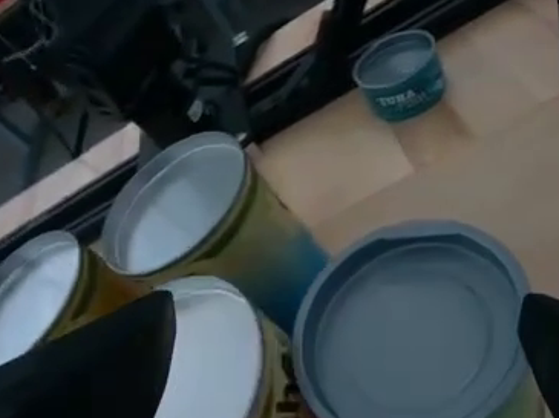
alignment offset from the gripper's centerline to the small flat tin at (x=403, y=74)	5.3 centimeters to the right / 4.2 centimeters up
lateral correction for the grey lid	right
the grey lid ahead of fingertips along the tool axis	1.8 centimeters
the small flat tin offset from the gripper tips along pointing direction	28.5 centimeters
